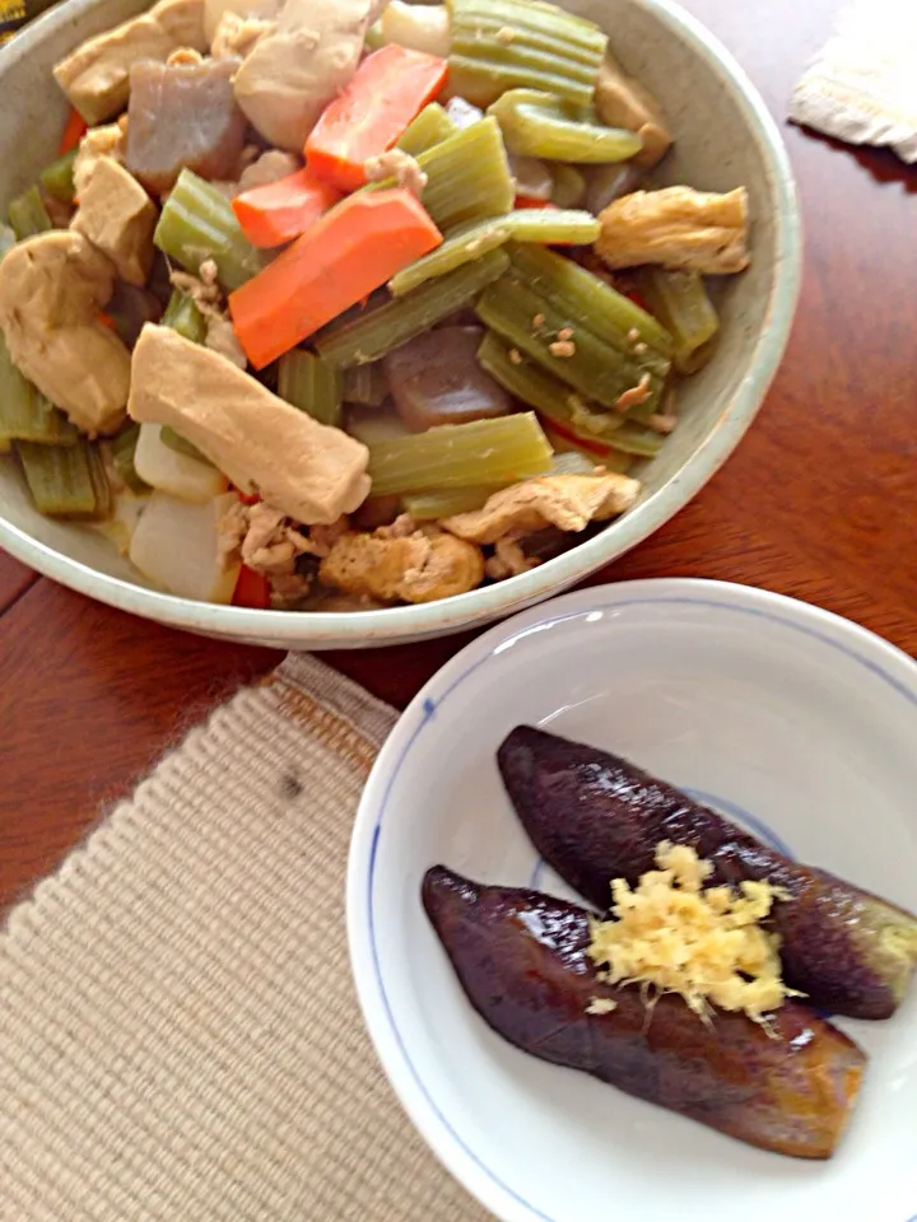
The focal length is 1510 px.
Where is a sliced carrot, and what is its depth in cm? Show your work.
Pixel: (329, 271)
Opposite edges: (240, 337), (420, 205)
Apparent size = sqrt((420 - 240)**2 + (337 - 205)**2) = 223 px
True size ~ 5.3 cm
Distance = focal length * true size / apparent size = 1510 * 5.3 / 223 = 35.9 cm
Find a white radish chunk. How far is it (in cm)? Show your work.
Pixel: (184, 547)
Opposite edges: (150, 497), (223, 602)
Apparent size = sqrt((223 - 150)**2 + (602 - 497)**2) = 128 px
True size ~ 3.2 cm
Distance = focal length * true size / apparent size = 1510 * 3.2 / 128 = 37.8 cm
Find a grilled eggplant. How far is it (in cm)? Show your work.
Pixel: (633, 1038)
Opposite edges: (427, 912), (843, 1122)
Apparent size = sqrt((843 - 427)**2 + (1122 - 912)**2) = 466 px
True size ~ 10.2 cm
Distance = focal length * true size / apparent size = 1510 * 10.2 / 466 = 33.1 cm
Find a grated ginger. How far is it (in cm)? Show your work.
Pixel: (690, 937)
Opposite edges: (611, 909), (795, 993)
Apparent size = sqrt((795 - 611)**2 + (993 - 909)**2) = 202 px
True size ~ 4.5 cm
Distance = focal length * true size / apparent size = 1510 * 4.5 / 202 = 33.6 cm
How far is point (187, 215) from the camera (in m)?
0.36
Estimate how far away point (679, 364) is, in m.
0.38
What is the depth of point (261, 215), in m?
0.35
